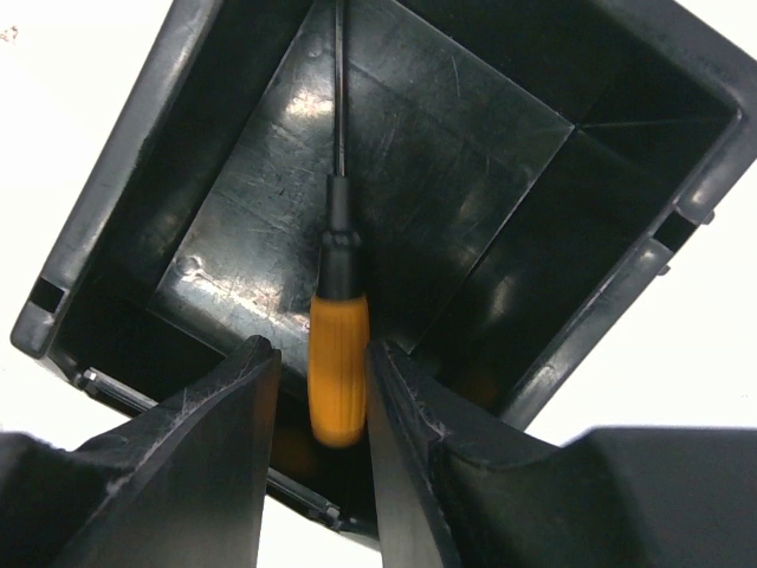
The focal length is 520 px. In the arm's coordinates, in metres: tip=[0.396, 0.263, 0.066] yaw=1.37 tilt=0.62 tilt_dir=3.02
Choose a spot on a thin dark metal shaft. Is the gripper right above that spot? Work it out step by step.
Thin dark metal shaft: pixel (338, 139)
Going straight down, the gripper lands at: (325, 315)
Gap right in the image: about 0.004 m
Gap up in the image: about 0.059 m
Image right, in the arm's axes = (cos(yaw), sin(yaw)) = (cos(1.37), sin(1.37)) = (0.199, 0.980)
Image up, in the arm's axes = (-sin(yaw), cos(yaw)) = (-0.980, 0.199)
Move = gap right * image right + gap up * image up = 0.004 * (0.199, 0.980) + 0.059 * (-0.980, 0.199) = (-0.057, 0.016) m
Target = tip + move = (0.396, 0.263) + (-0.057, 0.016) = (0.339, 0.279) m
Distance to move = sqrt((-0.057)^2 + 0.016^2) = 0.059 m
Lined up (within 0.02 m)? 0.059 >= 0.02, so no
